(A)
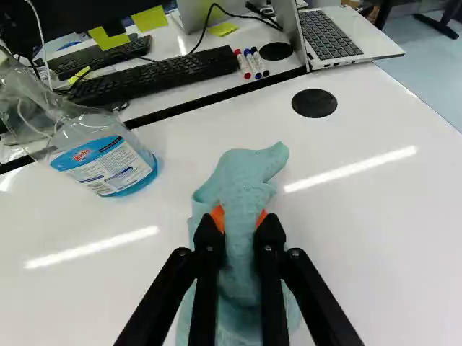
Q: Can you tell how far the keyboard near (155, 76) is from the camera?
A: 422 millimetres.
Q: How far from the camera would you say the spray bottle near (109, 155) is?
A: 235 millimetres.
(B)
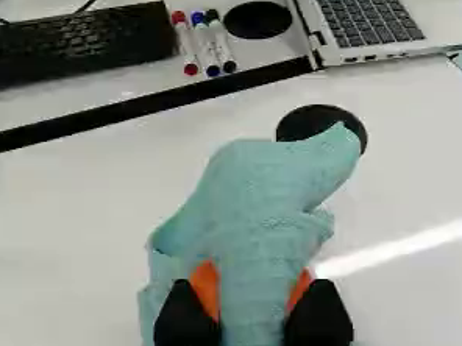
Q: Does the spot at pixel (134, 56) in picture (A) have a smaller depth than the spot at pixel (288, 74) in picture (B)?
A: Nope.
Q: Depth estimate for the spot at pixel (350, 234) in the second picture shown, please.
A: 301 millimetres.
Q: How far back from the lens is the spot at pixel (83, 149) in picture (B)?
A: 390 millimetres.
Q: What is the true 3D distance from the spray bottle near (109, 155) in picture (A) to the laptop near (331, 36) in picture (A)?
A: 576 millimetres.
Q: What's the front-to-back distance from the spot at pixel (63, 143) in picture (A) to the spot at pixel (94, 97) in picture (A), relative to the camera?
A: 210 millimetres.
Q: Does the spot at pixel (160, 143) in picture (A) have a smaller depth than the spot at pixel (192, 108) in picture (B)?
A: Yep.
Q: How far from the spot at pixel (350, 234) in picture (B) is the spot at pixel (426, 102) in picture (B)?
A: 189 millimetres.
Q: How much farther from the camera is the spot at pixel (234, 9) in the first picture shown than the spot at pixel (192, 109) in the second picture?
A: 144 millimetres.
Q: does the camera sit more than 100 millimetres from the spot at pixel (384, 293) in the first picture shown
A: Yep.
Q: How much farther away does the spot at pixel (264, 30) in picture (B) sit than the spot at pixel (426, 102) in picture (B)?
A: 100 millimetres.
